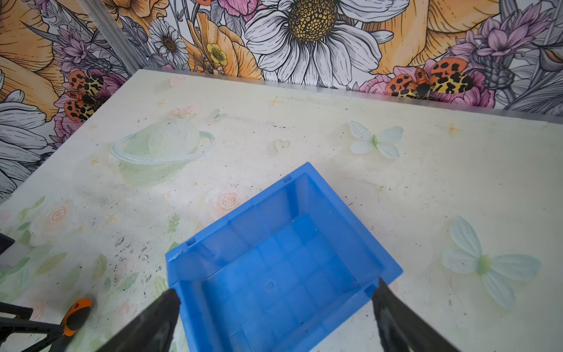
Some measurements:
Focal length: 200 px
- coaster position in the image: No coaster in view
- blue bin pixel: 274,268
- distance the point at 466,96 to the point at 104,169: 82.7 cm
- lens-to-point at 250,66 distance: 55.4 cm
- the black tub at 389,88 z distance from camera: No black tub in this image
